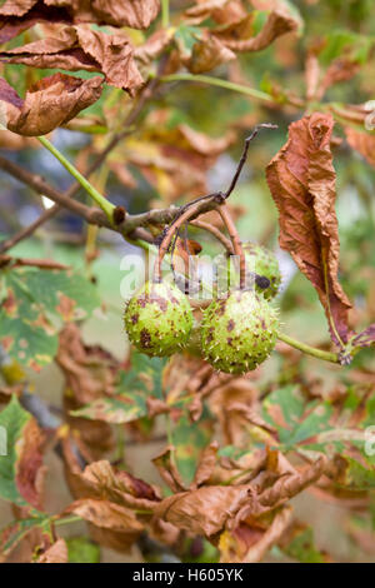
What is the longest dimension of the brown withered leaf at (311, 213) (cm)? Roughly is fine. Reply in plain English.
The longest visible dimension of the brown withered leaf at (311, 213) is 13 cm.

The spiny green husk at (239, 332): how wide (cm)? Roughly is fine. Reply in plain English.
For the spiny green husk at (239, 332), the width is 5 cm.

Between the green leaf at (129, 393) and the brown withered leaf at (311, 213), what's closest to the camera? Reply in plain English.
Of the green leaf at (129, 393) and the brown withered leaf at (311, 213), the camera is closer to the brown withered leaf.

In this picture, how far from the camera is the spiny green husk at (239, 332) (cm)? Roughly is fine. Reply in plain English.
From where the picture was taken, the spiny green husk at (239, 332) is about 53 cm away.

What is the distance between the camera and the thin stem at (220, 84) (cm)? Roughly is fine. Reply in plain English.
The image puts the thin stem at (220, 84) at a depth of 76 cm.

Need depth of the brown twig at (234, 242) from the camera. Use cm. Roughly is fine. Reply in plain English.
The brown twig at (234, 242) is at a depth of 53 cm.

